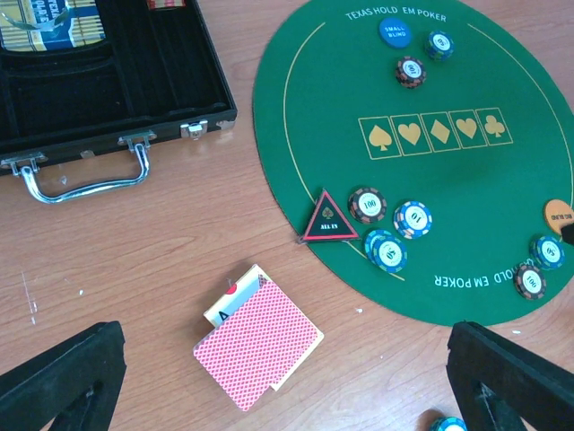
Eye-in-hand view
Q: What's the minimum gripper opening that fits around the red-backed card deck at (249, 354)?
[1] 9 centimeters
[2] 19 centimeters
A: [1] 9 centimeters
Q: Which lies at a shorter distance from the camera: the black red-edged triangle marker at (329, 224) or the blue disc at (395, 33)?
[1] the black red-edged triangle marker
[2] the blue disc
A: [1] the black red-edged triangle marker
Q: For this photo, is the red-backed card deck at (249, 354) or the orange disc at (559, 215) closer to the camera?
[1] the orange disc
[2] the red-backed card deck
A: [2] the red-backed card deck
